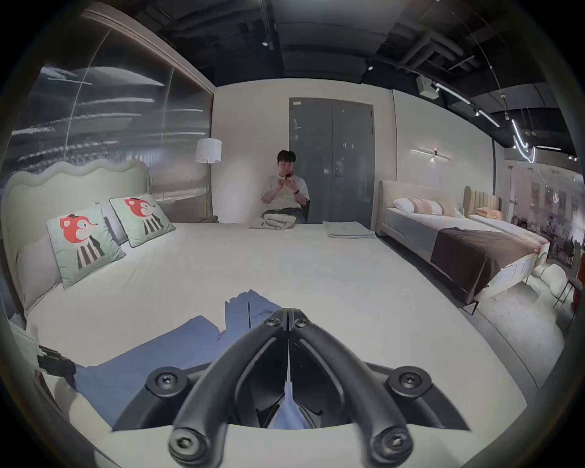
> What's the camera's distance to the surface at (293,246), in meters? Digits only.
0.826
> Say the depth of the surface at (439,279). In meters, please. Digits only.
1.287
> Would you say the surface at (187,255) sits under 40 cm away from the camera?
no
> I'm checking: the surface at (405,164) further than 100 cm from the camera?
yes
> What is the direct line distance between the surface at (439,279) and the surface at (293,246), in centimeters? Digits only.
157.8
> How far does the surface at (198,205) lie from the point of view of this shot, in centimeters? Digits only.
239.1
